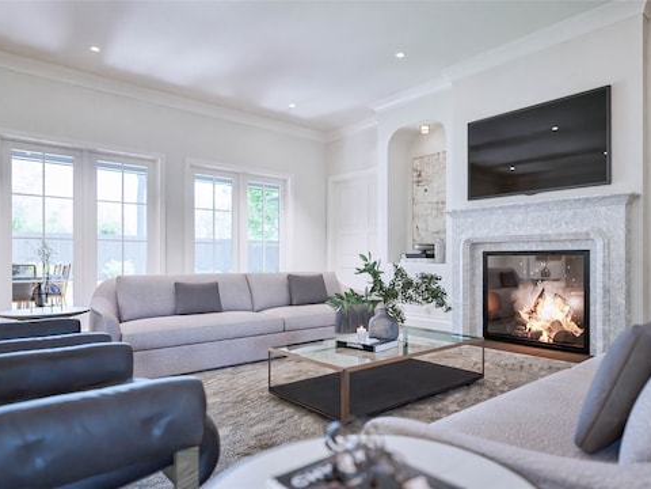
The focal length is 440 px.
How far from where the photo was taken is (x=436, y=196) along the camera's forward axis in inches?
220

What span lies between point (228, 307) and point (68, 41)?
2815 mm

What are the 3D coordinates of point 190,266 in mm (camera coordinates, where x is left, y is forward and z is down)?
(1675, 5581, 280)

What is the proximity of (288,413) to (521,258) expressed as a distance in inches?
112

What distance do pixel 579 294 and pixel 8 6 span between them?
17.2 ft

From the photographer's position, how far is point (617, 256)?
3379 mm

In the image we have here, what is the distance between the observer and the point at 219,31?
3.87 m

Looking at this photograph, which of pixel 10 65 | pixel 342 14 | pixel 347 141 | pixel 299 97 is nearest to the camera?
pixel 342 14

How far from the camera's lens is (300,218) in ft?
21.9

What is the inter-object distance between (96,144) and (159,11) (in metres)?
1.94

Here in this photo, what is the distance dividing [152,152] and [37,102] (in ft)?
3.83

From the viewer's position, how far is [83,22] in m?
3.77

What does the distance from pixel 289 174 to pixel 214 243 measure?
1.54 meters

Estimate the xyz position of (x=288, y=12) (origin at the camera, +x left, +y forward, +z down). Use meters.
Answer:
(0.29, 3.52, -1.85)

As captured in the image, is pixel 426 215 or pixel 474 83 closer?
pixel 474 83

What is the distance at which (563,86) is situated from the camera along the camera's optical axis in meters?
3.79

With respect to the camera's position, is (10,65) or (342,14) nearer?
(342,14)

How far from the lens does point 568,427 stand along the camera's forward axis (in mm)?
1230

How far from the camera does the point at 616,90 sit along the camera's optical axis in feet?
11.3

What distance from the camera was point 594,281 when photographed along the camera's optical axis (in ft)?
11.6

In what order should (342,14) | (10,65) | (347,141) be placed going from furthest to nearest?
(347,141) > (10,65) > (342,14)

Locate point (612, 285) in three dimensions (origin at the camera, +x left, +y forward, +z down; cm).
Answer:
(-235, 342, 34)

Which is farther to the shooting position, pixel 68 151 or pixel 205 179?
pixel 205 179
